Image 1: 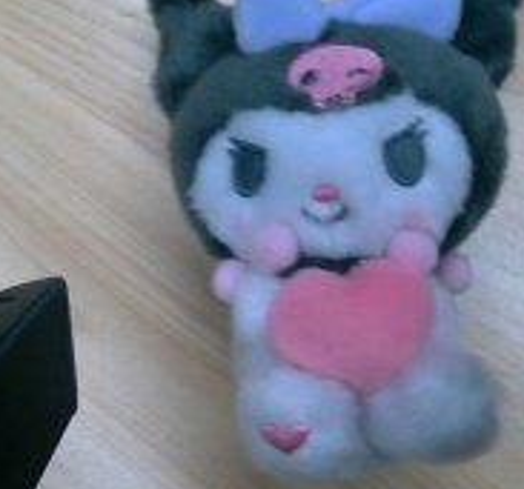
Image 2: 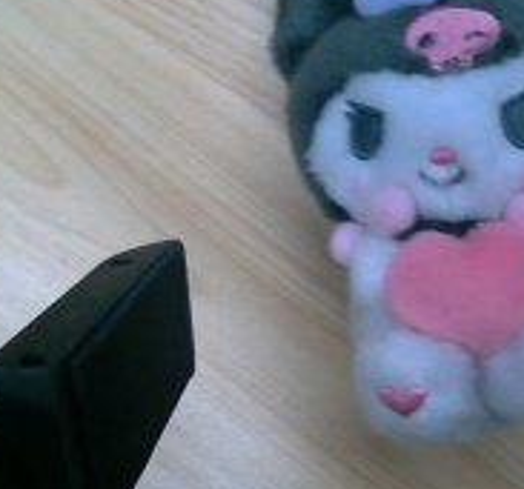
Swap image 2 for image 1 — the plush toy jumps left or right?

left

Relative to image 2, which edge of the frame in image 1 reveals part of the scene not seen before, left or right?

right

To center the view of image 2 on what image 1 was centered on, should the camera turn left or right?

right

